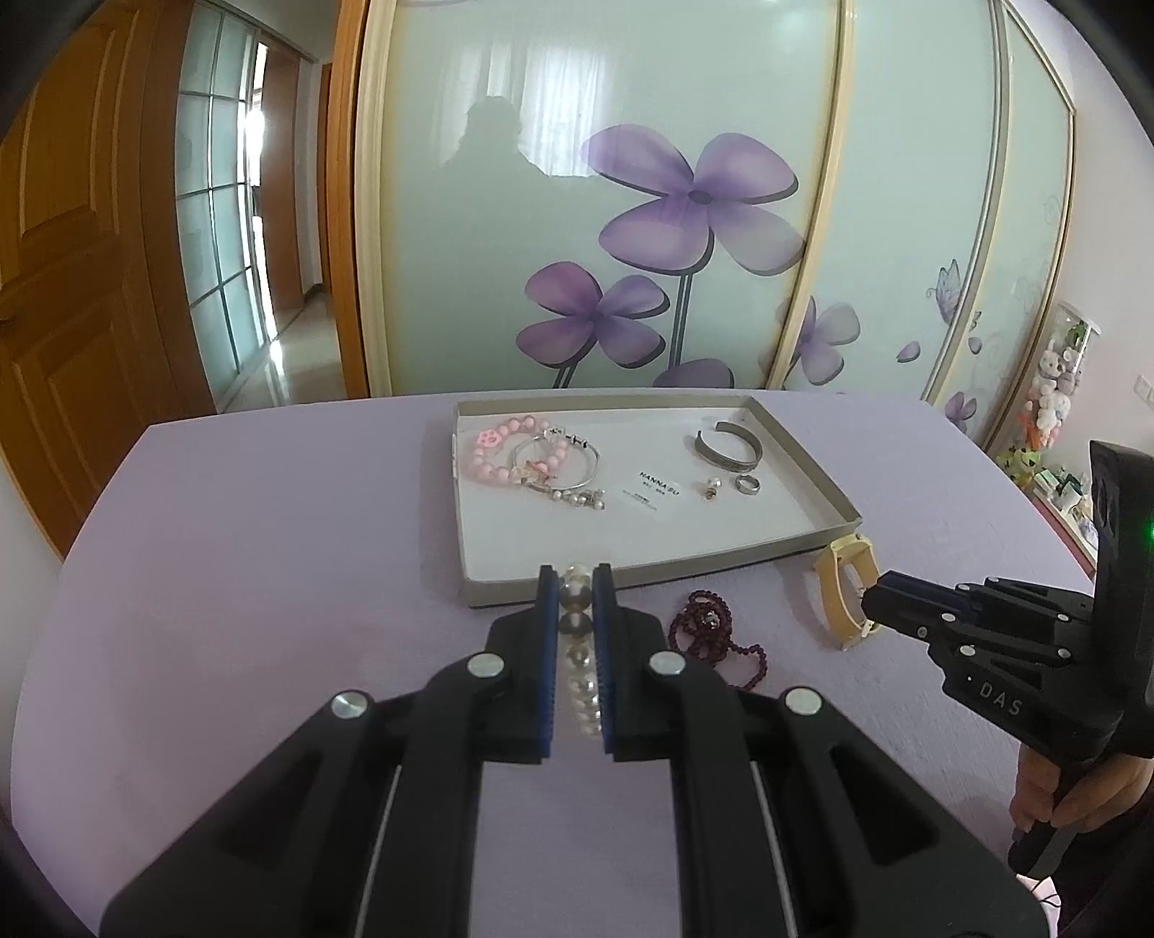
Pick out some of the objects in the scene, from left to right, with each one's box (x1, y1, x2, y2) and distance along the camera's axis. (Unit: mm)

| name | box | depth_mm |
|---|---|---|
| white tray | [453, 390, 861, 606] | 322 |
| pink bead bracelet | [470, 415, 569, 486] | 354 |
| silver bangle | [510, 427, 605, 510] | 323 |
| white card | [609, 470, 685, 518] | 337 |

